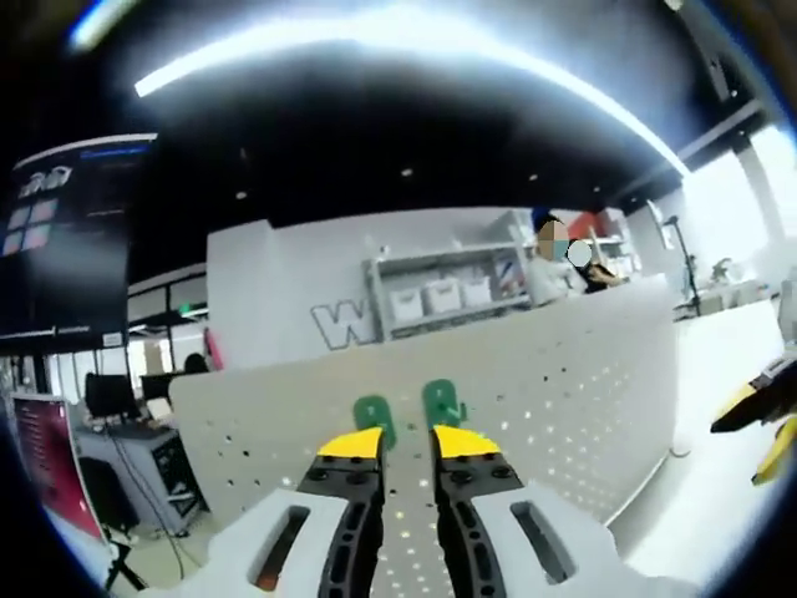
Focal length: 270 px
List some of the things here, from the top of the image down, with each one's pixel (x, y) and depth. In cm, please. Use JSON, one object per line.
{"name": "grey metal shelf", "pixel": [467, 254], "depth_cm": 254.8}
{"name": "white storage bin", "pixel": [476, 292], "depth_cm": 230.1}
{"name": "white storage bin", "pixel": [441, 295], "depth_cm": 218.0}
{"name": "white storage bin", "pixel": [406, 304], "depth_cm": 214.2}
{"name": "grey metal shelf", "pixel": [472, 313], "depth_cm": 242.1}
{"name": "beige pegboard panel", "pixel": [579, 394], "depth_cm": 21.7}

